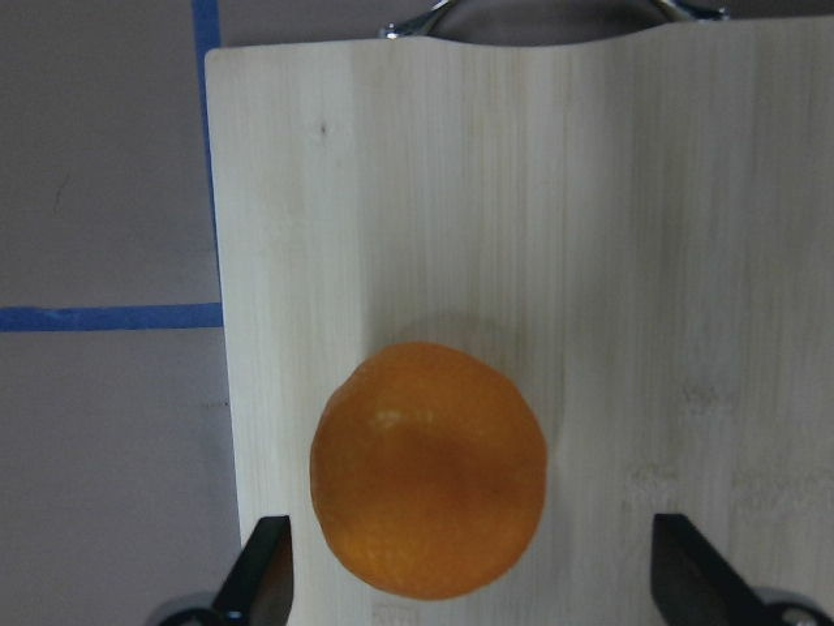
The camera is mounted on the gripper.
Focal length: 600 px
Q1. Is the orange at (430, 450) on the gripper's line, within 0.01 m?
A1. no

